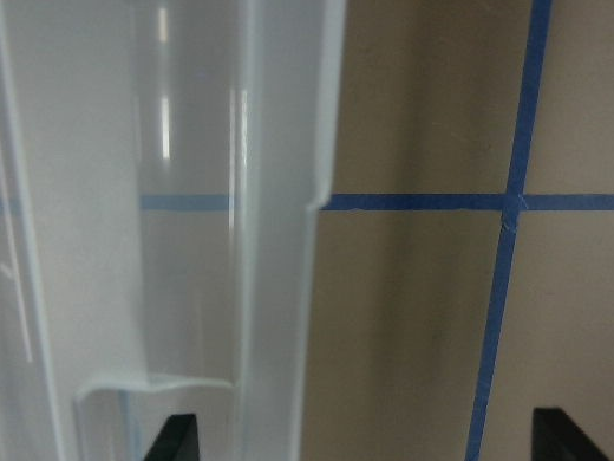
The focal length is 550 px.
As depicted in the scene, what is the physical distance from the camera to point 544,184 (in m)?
0.314

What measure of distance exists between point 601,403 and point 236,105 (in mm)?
317

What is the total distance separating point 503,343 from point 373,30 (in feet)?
0.703

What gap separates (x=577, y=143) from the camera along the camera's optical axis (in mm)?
305

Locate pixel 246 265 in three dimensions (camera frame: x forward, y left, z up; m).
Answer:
(0.333, 0.037, -0.021)

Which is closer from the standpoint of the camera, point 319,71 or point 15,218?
point 319,71

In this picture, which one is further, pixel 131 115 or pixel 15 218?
pixel 15 218

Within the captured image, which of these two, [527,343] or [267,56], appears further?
[527,343]

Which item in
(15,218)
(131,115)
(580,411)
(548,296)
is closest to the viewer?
(131,115)

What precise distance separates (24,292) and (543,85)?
32.4 centimetres

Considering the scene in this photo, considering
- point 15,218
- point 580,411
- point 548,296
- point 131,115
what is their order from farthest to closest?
point 580,411 > point 548,296 > point 15,218 > point 131,115

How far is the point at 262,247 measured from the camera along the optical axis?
32.8cm

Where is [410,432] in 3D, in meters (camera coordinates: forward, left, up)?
(0.385, -0.073, -0.141)

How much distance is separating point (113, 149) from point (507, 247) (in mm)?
235

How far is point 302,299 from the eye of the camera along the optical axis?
0.343 meters

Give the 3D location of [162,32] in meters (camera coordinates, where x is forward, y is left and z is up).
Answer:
(0.280, 0.073, 0.101)

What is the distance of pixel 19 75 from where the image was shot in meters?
0.288

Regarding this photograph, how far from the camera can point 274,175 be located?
12.25 inches

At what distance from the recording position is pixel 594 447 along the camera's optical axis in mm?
121

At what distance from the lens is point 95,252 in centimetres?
32.8

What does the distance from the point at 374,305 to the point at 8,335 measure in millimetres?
231

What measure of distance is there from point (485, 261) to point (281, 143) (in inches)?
5.65

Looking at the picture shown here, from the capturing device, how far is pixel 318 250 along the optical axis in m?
0.329
